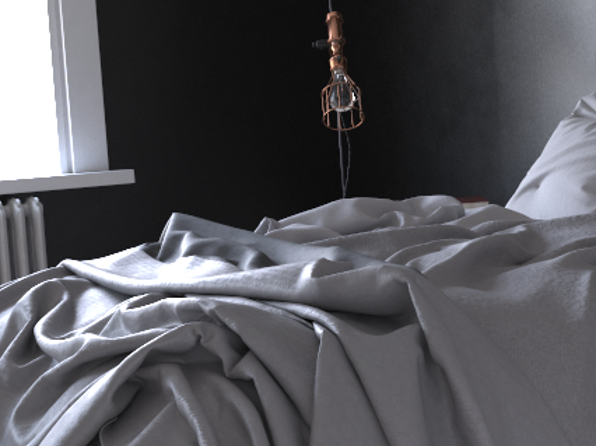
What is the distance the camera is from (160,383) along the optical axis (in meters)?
2.25

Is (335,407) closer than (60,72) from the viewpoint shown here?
Yes

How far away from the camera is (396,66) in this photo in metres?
6.32

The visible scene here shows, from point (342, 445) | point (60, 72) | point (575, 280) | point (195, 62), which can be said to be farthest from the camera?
point (195, 62)

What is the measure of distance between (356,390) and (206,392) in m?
0.27

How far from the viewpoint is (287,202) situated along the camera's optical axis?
6.81 metres

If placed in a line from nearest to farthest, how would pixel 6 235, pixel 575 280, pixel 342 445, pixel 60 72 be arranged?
pixel 342 445 < pixel 575 280 < pixel 6 235 < pixel 60 72

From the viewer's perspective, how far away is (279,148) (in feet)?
22.2

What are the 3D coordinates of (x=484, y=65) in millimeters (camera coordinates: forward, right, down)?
(5660, 856, -725)

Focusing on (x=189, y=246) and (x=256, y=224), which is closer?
(x=189, y=246)

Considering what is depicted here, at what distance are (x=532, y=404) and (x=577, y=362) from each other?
0.17 m

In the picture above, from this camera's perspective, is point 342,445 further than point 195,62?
No

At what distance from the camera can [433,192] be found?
242 inches

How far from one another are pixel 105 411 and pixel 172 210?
4321mm

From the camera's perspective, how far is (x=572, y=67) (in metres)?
5.12

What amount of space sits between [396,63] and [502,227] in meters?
2.93

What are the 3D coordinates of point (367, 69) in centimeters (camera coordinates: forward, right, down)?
(658, 37, -82)

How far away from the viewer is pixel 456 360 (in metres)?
2.20

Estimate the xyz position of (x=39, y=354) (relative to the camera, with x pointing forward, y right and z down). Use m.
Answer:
(2.84, -0.59, 0.30)

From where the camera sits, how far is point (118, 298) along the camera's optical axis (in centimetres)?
309

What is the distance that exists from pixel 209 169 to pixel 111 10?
98 cm

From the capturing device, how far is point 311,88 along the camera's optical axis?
6.86m

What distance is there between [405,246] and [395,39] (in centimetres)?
309
